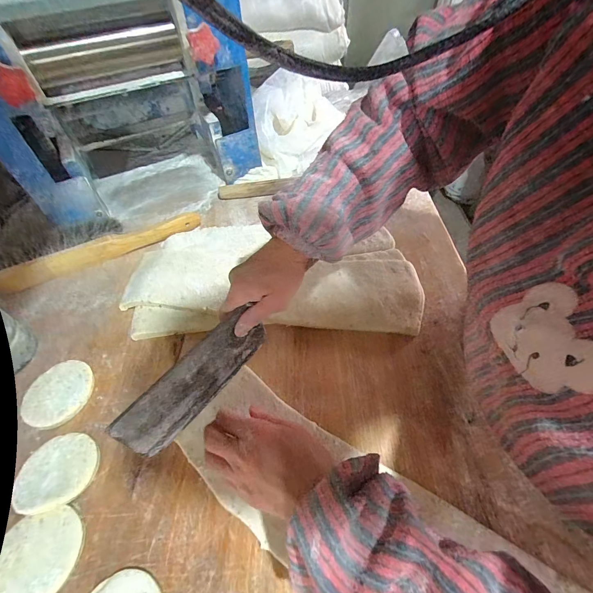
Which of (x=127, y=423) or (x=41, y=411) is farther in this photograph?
(x=41, y=411)

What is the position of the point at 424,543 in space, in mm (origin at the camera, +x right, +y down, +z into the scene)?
(74, 143, 188)

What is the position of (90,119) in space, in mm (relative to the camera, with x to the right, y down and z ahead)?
(-411, -353, 644)

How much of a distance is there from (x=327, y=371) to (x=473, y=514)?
0.654 ft

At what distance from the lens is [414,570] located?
190 mm

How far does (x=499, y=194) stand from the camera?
0.743 ft

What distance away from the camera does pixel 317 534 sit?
0.662 ft

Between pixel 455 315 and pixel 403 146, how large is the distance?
0.245 metres

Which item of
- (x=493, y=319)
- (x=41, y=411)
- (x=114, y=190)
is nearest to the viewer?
(x=493, y=319)

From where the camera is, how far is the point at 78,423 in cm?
37.2

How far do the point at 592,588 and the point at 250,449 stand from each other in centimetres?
30.9

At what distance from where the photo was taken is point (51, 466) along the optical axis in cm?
33.5

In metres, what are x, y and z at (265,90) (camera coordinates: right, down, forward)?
(-0.066, -0.431, 0.675)

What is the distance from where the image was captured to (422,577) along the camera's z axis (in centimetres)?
18.6

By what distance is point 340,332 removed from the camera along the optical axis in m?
0.439

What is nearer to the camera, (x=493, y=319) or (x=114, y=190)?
(x=493, y=319)

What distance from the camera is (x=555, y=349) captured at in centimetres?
18.8

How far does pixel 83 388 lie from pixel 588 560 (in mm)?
537

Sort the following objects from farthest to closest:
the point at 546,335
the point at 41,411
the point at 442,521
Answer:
1. the point at 41,411
2. the point at 442,521
3. the point at 546,335

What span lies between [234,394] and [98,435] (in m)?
0.156

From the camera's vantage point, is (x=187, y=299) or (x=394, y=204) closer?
(x=394, y=204)

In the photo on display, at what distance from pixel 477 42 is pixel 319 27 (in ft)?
3.804

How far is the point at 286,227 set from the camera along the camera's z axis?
317 millimetres
